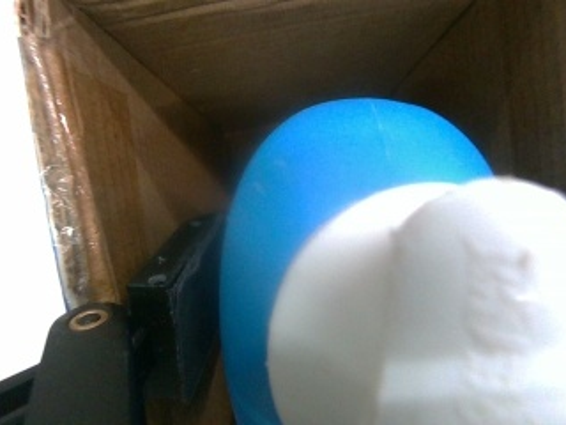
depth at the box near (x=287, y=54) - 4 inches
point (x=499, y=133) depth value - 4 inches
depth reading for point (x=340, y=46) - 4 inches
camera-to-point (x=435, y=46) distance - 5 inches
distance from camera to point (x=204, y=30) - 4 inches
depth at point (x=167, y=16) - 3 inches
point (x=549, y=126) depth estimate - 3 inches
